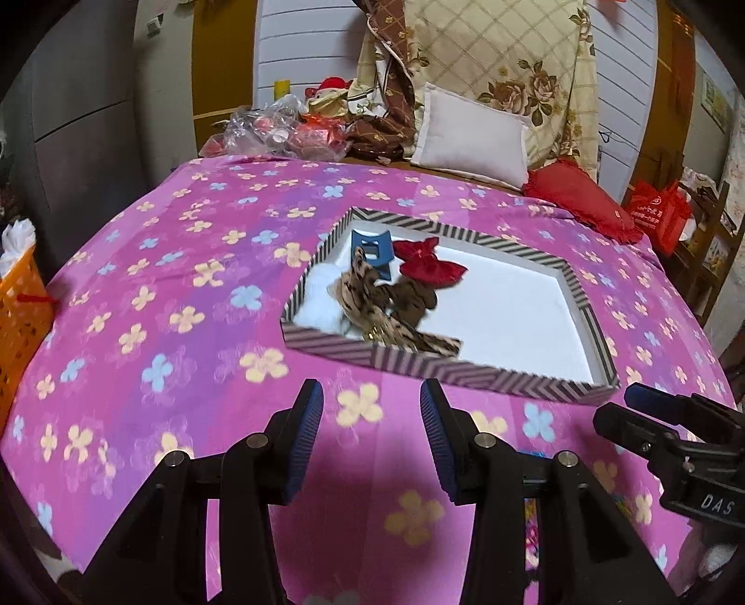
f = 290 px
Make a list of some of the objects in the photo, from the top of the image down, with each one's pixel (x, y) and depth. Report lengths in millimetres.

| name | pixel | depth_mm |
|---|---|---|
| yellow cylinder | [281, 88] | 812 |
| clear plastic bag | [282, 128] | 743 |
| white pillow | [458, 135] | 771 |
| red pillow | [563, 183] | 663 |
| blue plastic object | [378, 250] | 325 |
| red fabric bow | [421, 264] | 309 |
| leopard print scrunchie | [355, 292] | 235 |
| striped shallow box | [393, 359] | 219 |

